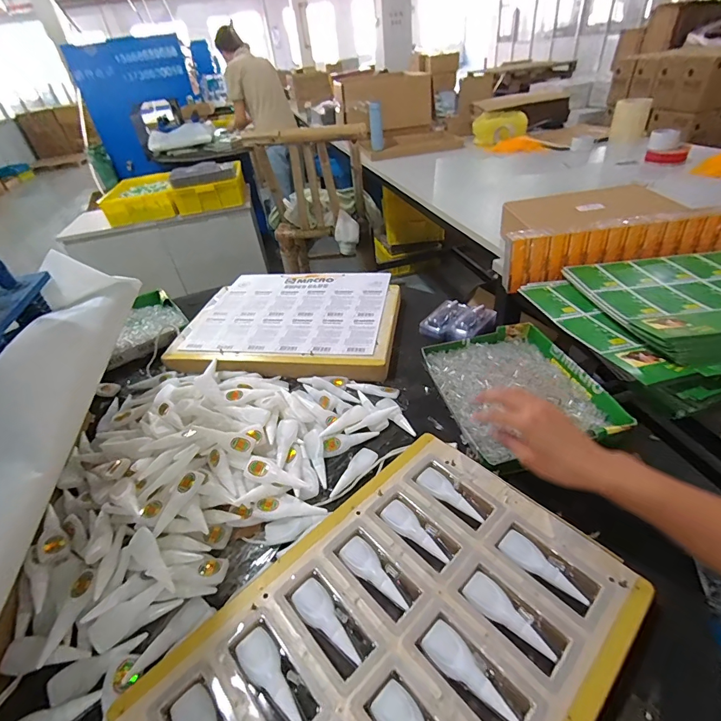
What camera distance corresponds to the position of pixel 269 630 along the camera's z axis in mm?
367

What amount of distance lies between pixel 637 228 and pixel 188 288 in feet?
7.657

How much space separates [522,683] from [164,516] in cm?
39.0

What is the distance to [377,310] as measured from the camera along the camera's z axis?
778 mm

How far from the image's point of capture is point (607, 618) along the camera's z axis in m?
0.352

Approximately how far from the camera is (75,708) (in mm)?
355

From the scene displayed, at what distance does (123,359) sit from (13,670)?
1.672 feet

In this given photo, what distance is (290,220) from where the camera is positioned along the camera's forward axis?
6.083 ft

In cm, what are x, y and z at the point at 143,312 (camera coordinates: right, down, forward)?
(-51.0, -11.4, 92.6)

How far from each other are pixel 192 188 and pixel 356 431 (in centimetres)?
210.1

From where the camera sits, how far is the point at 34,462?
1.276 feet

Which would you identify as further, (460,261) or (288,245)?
(460,261)

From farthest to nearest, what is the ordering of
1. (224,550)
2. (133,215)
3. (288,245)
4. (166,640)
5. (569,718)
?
(133,215) → (288,245) → (224,550) → (166,640) → (569,718)

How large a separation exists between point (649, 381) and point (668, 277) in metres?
0.301

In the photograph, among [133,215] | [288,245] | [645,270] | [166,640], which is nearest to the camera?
[166,640]

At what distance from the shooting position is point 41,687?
0.368 m

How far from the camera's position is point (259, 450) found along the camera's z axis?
1.807 feet

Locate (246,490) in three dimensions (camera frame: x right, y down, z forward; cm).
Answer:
(-14.0, 16.0, 48.6)

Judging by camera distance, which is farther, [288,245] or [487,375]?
[288,245]

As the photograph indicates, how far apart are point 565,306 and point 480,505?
42.3 cm

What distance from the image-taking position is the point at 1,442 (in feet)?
1.251

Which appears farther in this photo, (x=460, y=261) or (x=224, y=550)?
(x=460, y=261)

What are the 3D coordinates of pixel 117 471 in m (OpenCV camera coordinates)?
(-0.320, 0.146, 0.519)
